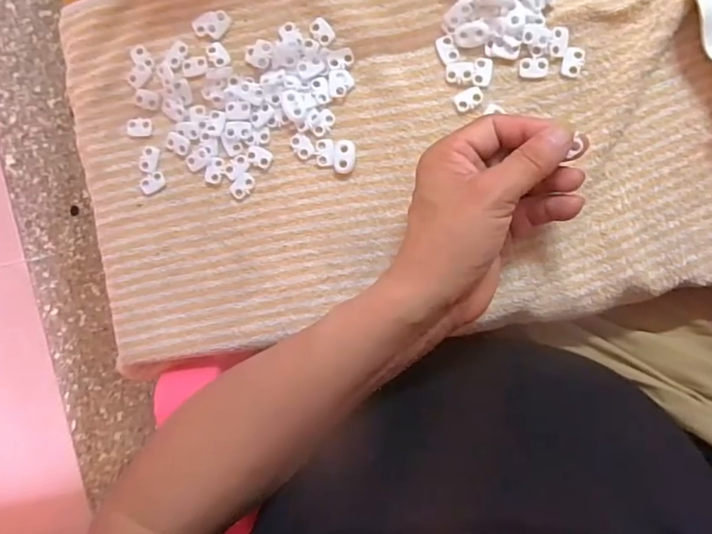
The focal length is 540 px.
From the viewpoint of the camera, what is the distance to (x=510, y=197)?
0.284 meters

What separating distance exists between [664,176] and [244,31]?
0.299m

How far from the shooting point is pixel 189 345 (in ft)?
1.284

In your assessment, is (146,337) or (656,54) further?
(146,337)

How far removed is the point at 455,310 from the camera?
0.985ft

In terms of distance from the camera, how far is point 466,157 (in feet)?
1.009

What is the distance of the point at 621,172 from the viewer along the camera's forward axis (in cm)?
35.1

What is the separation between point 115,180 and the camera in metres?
0.393

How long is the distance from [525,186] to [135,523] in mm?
286

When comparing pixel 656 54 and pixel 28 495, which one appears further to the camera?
pixel 28 495

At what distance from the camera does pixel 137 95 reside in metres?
0.388

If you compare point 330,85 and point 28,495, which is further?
point 28,495

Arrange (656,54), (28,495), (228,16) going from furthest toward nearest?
(28,495) → (228,16) → (656,54)

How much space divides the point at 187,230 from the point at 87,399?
0.678m

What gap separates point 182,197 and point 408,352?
198 mm

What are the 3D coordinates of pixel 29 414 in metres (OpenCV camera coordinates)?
(-0.825, 0.373, 1.395)

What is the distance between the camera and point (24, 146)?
3.040 ft

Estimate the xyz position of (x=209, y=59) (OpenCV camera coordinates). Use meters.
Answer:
(-0.101, -0.144, 0.379)

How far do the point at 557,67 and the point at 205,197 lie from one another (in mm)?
254

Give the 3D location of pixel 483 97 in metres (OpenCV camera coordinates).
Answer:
(0.085, -0.113, 0.358)

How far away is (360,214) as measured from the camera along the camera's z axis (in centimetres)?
37.3

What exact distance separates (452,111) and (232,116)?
0.496 ft

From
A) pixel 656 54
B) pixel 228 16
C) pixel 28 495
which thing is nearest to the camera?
pixel 656 54
